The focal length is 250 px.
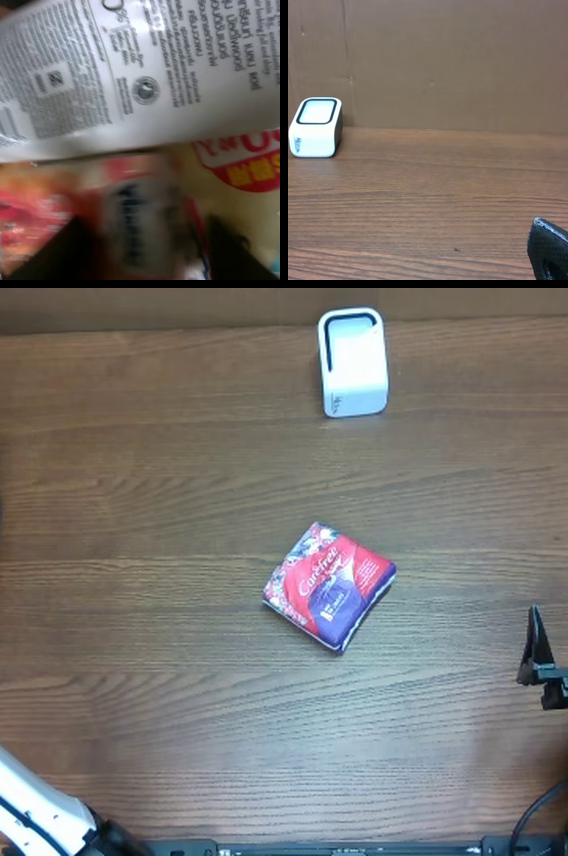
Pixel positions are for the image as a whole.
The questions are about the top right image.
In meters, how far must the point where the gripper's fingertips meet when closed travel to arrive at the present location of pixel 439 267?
0.23

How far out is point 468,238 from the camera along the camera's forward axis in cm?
33.3

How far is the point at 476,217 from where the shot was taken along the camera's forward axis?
1.214 ft

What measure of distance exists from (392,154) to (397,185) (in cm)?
11.0

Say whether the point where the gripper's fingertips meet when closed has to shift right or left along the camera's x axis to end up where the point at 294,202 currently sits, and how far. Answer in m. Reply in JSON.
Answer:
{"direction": "left", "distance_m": 0.196}

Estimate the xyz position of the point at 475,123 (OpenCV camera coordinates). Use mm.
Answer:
(117, -42, 641)

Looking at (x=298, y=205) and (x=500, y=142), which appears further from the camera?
(x=500, y=142)

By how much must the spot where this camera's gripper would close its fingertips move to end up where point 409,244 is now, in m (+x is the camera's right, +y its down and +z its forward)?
(-0.014, 0.097, 0.223)

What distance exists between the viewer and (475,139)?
0.61 m

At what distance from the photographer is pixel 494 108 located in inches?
24.60

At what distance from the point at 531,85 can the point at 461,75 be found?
0.16m

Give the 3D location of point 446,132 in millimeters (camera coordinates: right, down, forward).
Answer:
(46, -18, 636)

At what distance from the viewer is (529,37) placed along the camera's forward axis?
1.819ft

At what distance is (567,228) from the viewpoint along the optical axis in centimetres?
36.4

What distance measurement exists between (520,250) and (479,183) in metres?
0.14

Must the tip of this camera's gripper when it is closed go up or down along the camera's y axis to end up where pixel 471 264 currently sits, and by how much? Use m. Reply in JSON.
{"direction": "down", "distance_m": 0.111}

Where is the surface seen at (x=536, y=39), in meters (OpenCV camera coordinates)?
(0.229, -0.215, 0.556)

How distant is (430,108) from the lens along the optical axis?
624 mm

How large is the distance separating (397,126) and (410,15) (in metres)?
0.26

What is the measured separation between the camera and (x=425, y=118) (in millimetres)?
635

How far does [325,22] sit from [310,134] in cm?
25.9

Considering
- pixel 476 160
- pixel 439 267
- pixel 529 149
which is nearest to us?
pixel 439 267

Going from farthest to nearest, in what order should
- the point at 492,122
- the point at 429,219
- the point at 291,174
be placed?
the point at 492,122, the point at 291,174, the point at 429,219

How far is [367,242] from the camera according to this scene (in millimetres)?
315

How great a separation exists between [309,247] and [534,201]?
33.5 centimetres

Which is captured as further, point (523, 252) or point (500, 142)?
point (500, 142)

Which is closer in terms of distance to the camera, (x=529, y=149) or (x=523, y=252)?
(x=523, y=252)
